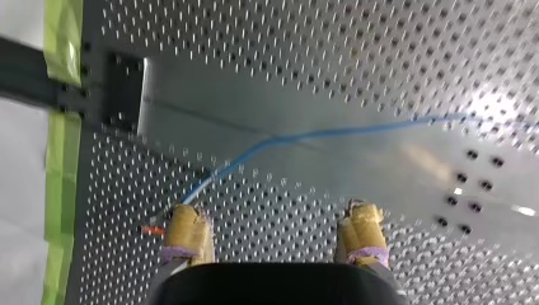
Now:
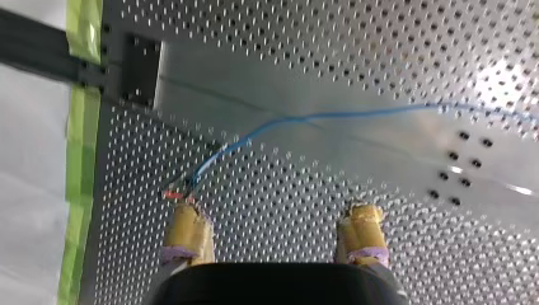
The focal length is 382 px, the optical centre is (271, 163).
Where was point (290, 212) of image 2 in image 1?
[287, 247]
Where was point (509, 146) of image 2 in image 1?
[521, 165]
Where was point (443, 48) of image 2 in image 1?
[446, 57]
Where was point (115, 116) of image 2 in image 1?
[96, 143]
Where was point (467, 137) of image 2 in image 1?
[475, 156]
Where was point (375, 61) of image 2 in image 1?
[374, 74]
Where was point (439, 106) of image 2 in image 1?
[444, 121]
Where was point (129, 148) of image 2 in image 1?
[111, 178]
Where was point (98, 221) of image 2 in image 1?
[79, 263]
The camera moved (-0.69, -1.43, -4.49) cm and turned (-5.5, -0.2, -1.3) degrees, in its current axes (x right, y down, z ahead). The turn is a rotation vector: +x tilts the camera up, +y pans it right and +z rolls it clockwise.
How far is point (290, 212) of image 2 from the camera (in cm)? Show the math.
Match in image 1: (287, 247)
Lens distortion: small
Without the rotation = (287, 247) rotated by (5.5, 0.2, 1.3) degrees = (287, 210)
Disparity in x = 287 − 290 = -3 px, too small to triangulate
Estimated depth ≈ 58.2 cm
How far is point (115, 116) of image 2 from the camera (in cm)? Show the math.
Match in image 1: (96, 143)
Lens distortion: small
Without the rotation = (96, 143) rotated by (5.5, 0.2, 1.3) degrees = (97, 102)
Disparity in x = 97 − 115 = -18 px
Pixels from centre = 97 − 271 = -174 px
Depth = (focal length × move right − pixels from centre × move ahead) ÷ disparity = (382 × (-0.69) − (-174) × (-4.49)) ÷ (-18) = (-263.58 − 781.26) ÷ (-18) = -1044.84 ÷ (-18) = 58.0 cm
